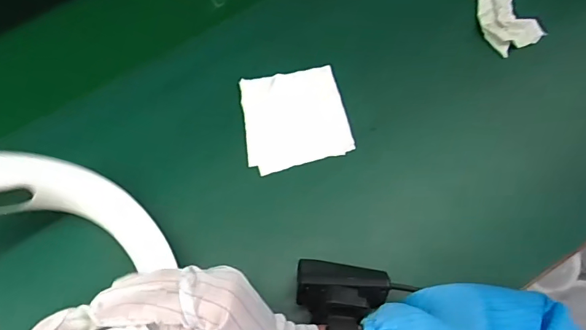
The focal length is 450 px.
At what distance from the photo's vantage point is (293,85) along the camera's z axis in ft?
1.521

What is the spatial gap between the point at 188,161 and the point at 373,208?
0.179 m

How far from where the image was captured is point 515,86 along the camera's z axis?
47.9 cm

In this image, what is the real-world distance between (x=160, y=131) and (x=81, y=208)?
4.00 inches

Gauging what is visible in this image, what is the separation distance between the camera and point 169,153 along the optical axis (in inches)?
16.51

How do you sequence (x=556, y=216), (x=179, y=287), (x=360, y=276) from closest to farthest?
(x=179, y=287)
(x=360, y=276)
(x=556, y=216)

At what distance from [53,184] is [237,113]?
181 mm

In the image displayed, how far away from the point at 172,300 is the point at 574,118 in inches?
15.74

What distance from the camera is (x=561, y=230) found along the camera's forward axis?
1.284 feet

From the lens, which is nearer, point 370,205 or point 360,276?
point 360,276

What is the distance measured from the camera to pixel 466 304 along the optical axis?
32.1 cm

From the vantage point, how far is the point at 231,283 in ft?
0.952

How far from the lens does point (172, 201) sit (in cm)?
40.9

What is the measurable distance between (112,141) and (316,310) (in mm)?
247

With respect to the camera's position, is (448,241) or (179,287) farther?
(448,241)

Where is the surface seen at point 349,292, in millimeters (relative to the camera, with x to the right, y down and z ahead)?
(41, 95, 335)

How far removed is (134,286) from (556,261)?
0.326 m

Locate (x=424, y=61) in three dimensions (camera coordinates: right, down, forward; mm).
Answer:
(136, -108, 488)

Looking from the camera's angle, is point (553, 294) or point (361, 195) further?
point (553, 294)

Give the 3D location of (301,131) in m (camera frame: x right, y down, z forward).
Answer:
(0.007, -0.033, 0.448)

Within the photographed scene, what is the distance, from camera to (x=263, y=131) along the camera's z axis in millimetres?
446

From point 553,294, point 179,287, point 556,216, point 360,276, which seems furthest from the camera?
point 553,294

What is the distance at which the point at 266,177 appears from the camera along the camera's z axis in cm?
42.8
